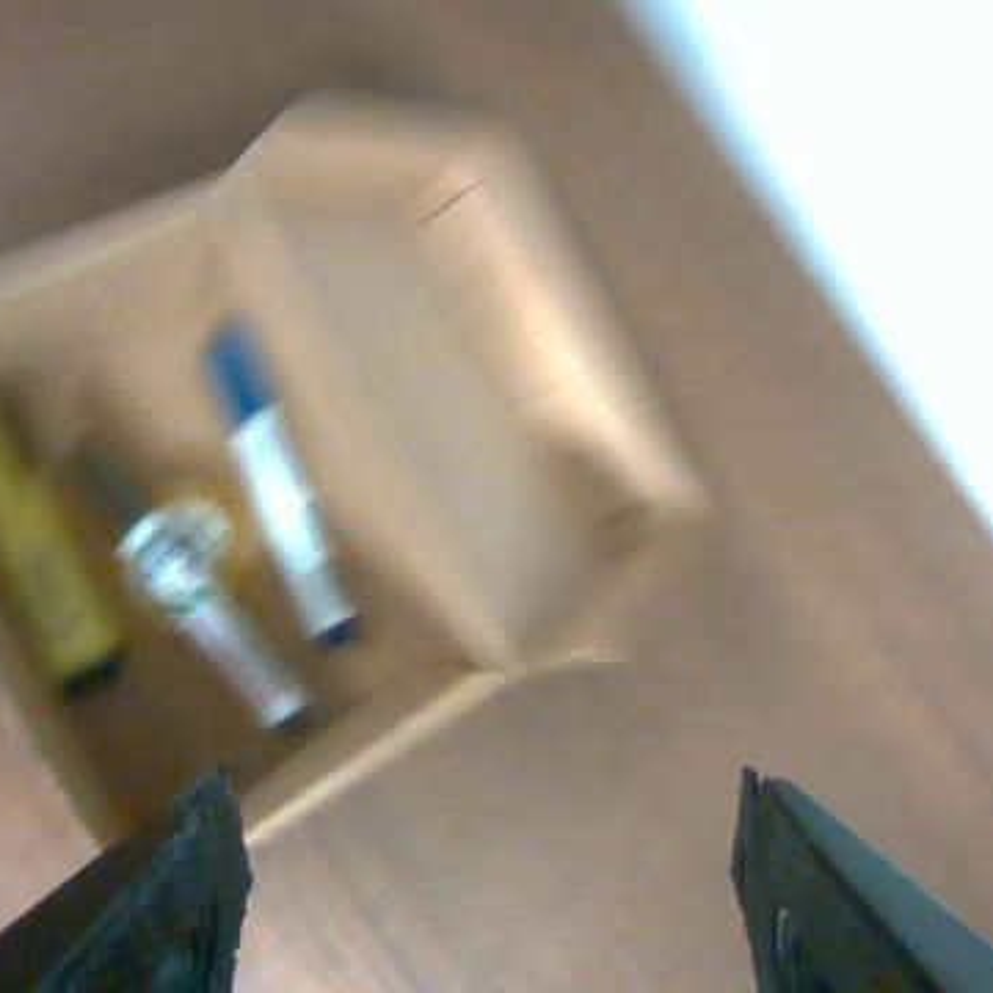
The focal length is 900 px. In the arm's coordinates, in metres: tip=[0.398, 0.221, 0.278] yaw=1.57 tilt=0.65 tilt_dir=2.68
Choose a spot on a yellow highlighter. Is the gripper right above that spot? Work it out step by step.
Yellow highlighter: pixel (73, 633)
Going straight down, the gripper lands at: (269, 671)
Error right in the picture ~ -0.074 m
Error up in the picture ~ 0.015 m
Picture right, in the arm's axes = (cos(yaw), sin(yaw)) = (cos(1.57), sin(1.57)) = (0.001, 1.000)
Picture up, in the arm's axes = (-sin(yaw), cos(yaw)) = (-1.000, 0.001)
Move = error right * picture right + error up * picture up = -0.074 * (0.001, 1.000) + 0.015 * (-1.000, 0.001) = (-0.015, -0.074) m
Goal = tip + move = (0.398, 0.221) + (-0.015, -0.074) = (0.383, 0.147) m
Distance to move = sqrt((-0.015)**2 + (-0.074)**2) = 0.076 m
Lined up (within 0.02 m)? 0.076 >= 0.02, so no
